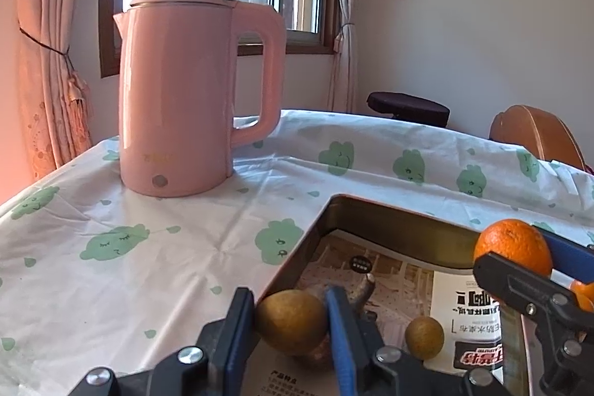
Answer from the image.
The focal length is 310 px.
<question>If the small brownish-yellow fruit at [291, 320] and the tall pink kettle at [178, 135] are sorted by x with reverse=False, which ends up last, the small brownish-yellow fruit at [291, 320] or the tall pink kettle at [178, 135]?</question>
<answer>the small brownish-yellow fruit</answer>
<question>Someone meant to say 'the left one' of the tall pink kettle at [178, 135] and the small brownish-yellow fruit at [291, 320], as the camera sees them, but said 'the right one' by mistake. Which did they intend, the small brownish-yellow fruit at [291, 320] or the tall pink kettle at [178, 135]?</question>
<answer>the tall pink kettle</answer>
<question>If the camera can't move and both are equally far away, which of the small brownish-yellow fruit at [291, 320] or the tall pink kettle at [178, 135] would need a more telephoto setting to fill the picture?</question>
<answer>the small brownish-yellow fruit</answer>
